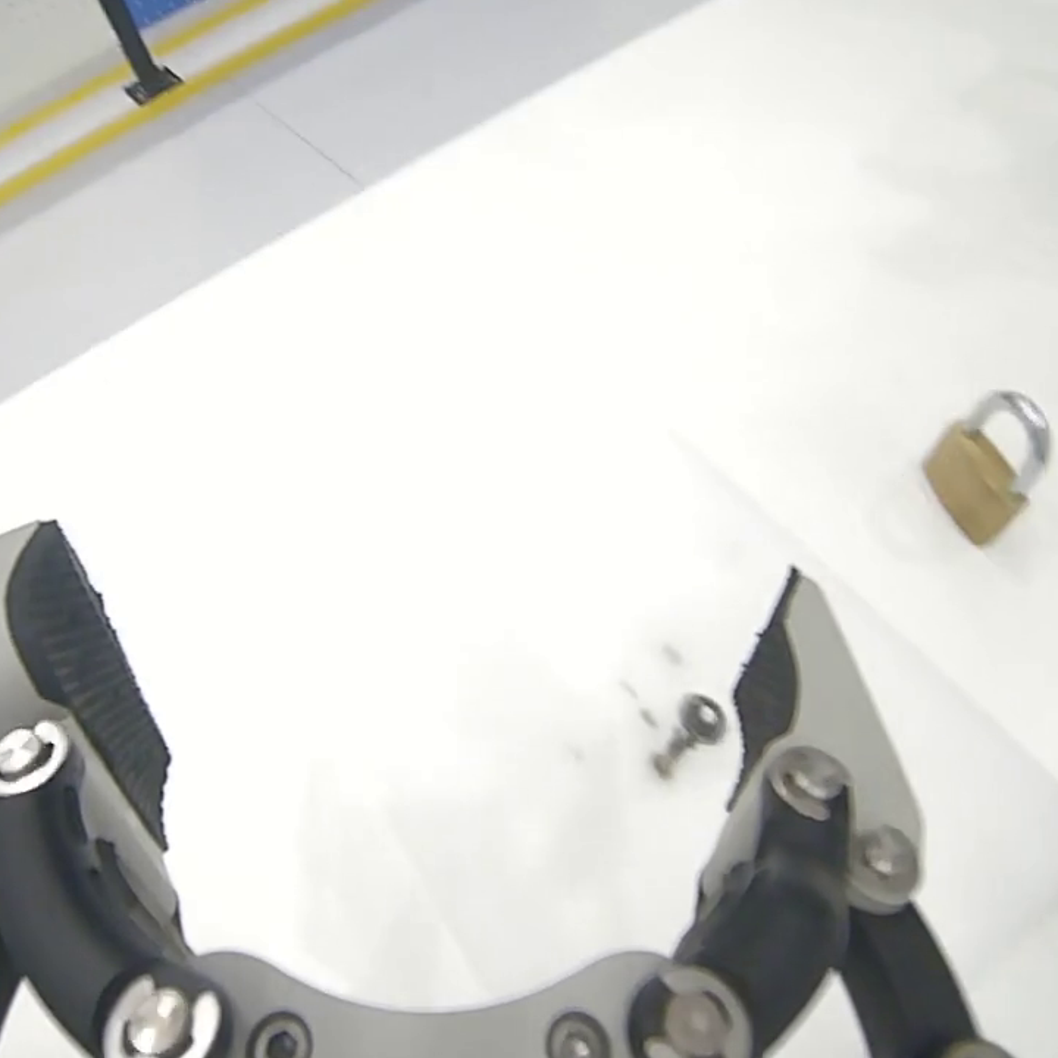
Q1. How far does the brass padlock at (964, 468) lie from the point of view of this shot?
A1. The brass padlock at (964, 468) has a depth from the camera of 28.0 cm.

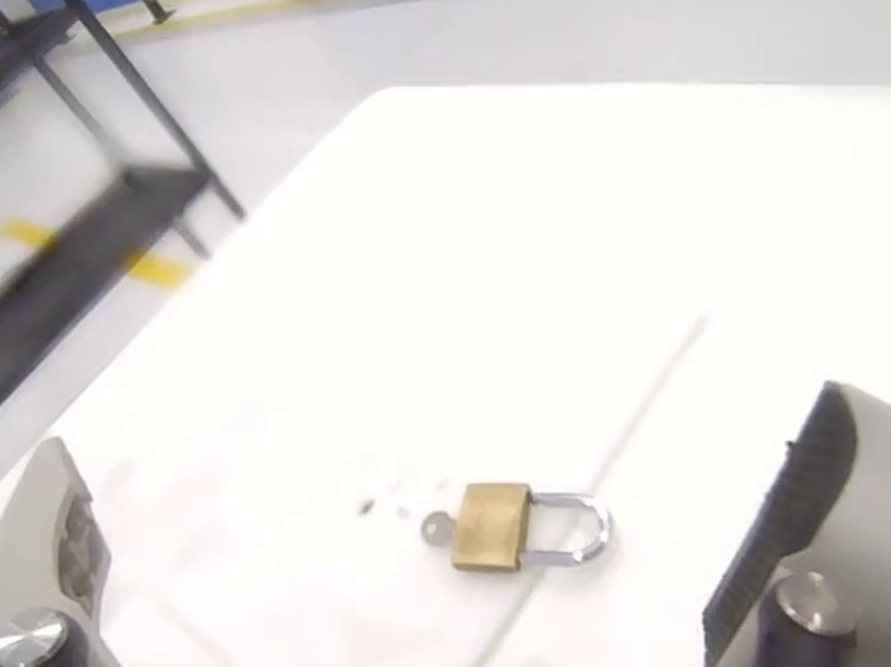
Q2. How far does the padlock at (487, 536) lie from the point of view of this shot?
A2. The padlock at (487, 536) has a depth from the camera of 33.9 cm.

